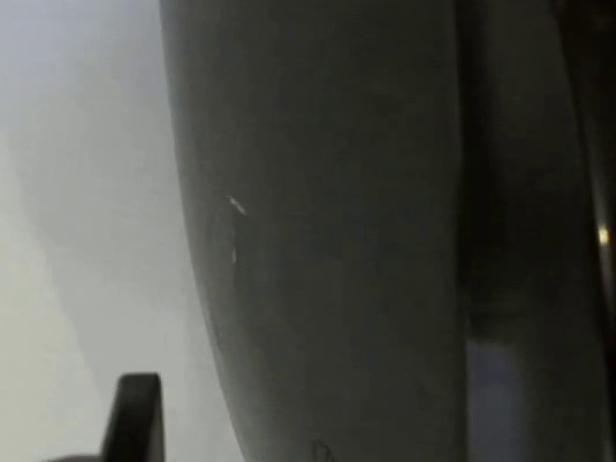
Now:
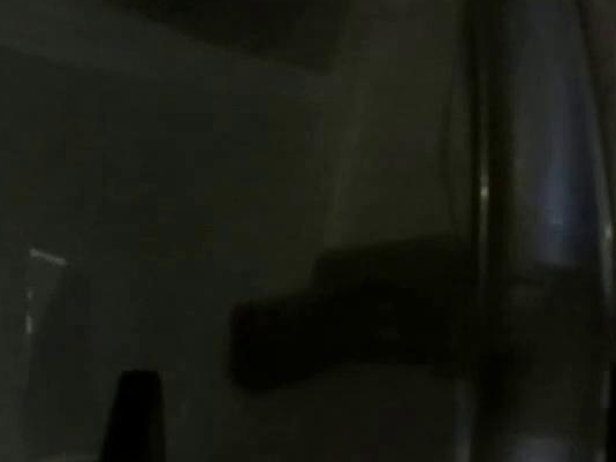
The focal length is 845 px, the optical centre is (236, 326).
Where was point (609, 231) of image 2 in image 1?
moved
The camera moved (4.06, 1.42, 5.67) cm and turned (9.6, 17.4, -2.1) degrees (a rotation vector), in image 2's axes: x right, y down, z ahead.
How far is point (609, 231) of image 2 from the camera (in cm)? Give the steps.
Match in image 1: it moved, so can't triangulate
Estimated depth ≈ 13.6 cm
